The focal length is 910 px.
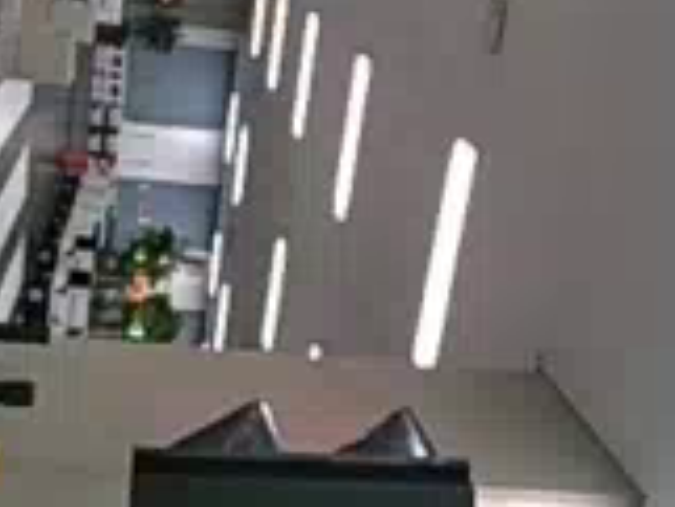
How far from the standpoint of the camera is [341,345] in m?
6.66

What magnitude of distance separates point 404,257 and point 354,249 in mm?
1210

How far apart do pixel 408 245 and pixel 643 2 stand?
8.239 feet

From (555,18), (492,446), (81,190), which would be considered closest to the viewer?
(492,446)

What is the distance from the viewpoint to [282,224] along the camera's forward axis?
912.2 centimetres

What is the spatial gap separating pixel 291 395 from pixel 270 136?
7.61 m

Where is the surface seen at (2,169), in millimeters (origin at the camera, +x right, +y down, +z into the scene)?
(-2681, -667, 6995)

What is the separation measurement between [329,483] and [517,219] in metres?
2.20

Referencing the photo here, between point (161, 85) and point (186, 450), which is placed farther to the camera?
point (161, 85)

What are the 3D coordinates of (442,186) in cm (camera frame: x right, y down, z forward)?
(53.2, -35.7, 482.9)

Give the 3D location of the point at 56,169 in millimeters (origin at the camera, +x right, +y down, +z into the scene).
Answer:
(-3653, -1087, 11452)

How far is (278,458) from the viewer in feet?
6.25

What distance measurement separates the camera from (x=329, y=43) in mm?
7969

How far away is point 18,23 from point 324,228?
2889mm

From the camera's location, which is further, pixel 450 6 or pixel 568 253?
pixel 450 6

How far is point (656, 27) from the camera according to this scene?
2.97 meters

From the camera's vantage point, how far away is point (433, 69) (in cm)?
514.1

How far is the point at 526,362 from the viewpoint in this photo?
3727 mm

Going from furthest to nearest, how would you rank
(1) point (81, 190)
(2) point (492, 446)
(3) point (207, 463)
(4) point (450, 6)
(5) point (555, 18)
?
(1) point (81, 190)
(4) point (450, 6)
(5) point (555, 18)
(2) point (492, 446)
(3) point (207, 463)

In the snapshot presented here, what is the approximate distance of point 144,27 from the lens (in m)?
13.18

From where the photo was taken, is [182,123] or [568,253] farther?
[182,123]

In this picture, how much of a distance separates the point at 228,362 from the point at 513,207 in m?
1.44

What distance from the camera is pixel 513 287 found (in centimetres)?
389.4
